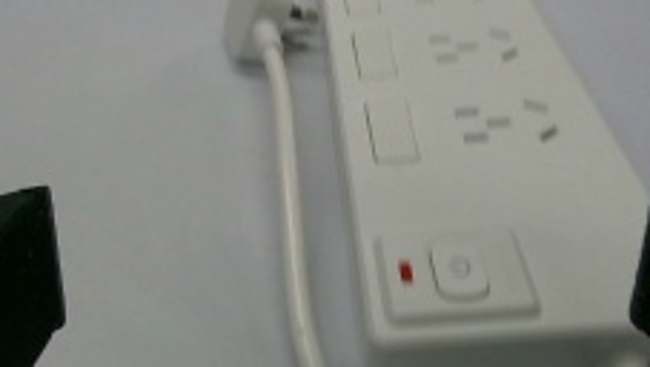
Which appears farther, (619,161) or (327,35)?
(327,35)

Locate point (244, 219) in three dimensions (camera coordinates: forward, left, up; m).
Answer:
(0.214, 0.028, -0.012)

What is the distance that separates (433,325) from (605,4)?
0.711 ft

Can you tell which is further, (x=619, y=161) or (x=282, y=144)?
(x=282, y=144)

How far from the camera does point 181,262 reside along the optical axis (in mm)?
202

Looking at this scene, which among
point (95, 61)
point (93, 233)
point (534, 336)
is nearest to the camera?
point (534, 336)

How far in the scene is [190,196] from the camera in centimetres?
22.1

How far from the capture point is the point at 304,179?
227mm

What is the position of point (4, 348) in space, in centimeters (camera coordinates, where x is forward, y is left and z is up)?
(7.6, 4.0, -2.1)

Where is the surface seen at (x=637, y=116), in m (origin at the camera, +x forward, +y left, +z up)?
(0.246, -0.120, 0.026)

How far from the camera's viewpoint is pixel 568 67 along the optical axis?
0.752 ft

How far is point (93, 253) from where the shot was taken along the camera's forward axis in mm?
205

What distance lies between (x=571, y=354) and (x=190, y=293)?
109 mm

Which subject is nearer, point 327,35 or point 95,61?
point 327,35

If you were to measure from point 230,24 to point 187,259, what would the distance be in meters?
0.123

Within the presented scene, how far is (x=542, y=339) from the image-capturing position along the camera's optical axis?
15.8 centimetres

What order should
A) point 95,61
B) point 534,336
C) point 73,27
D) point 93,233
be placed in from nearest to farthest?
point 534,336 < point 93,233 < point 95,61 < point 73,27

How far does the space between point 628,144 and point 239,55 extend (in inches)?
6.23

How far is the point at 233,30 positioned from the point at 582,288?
0.594 ft

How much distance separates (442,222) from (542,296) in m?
0.033

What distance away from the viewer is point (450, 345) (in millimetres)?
158

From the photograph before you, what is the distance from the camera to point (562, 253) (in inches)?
6.77

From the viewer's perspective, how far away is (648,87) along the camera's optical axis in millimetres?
259
